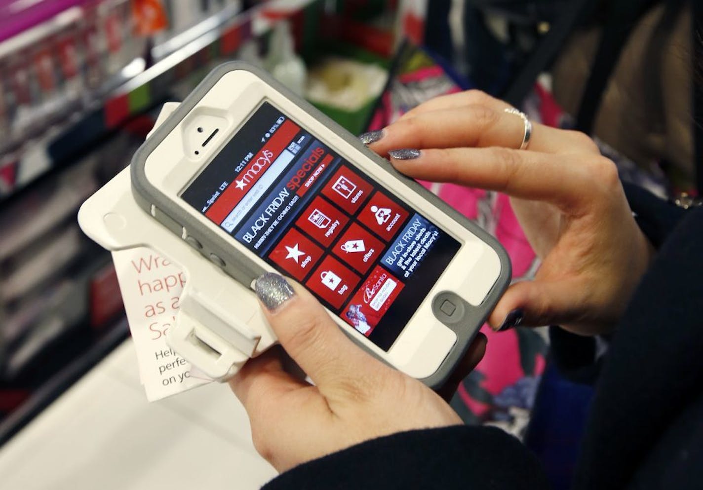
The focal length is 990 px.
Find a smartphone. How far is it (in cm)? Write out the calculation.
Location: (319, 219)
Endpoints: (167, 121), (482, 320)
Span in the image = √((482 − 167)² + (320 − 121)²) = 373 px
Actual span ≈ 13.0 cm
Depth = focal length × actual span / span in the image = 990 × 13.0 / 373 = 34.5 cm
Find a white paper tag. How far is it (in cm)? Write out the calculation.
Location: (154, 320)
Endpoints: (139, 246), (172, 394)
Span in the image = √((172 − 139)² + (394 − 246)²) = 152 px
Actual span ≈ 5.2 cm
Depth = focal length × actual span / span in the image = 990 × 5.2 / 152 = 33.9 cm
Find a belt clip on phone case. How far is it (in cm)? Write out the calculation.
Location: (200, 282)
Endpoints: (105, 185), (245, 360)
Span in the image = √((245 − 105)² + (360 − 185)²) = 224 px
Actual span ≈ 7.3 cm
Depth = focal length × actual span / span in the image = 990 × 7.3 / 224 = 32.3 cm
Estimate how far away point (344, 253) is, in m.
0.346
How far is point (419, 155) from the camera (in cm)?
34.1
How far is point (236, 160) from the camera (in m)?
0.344
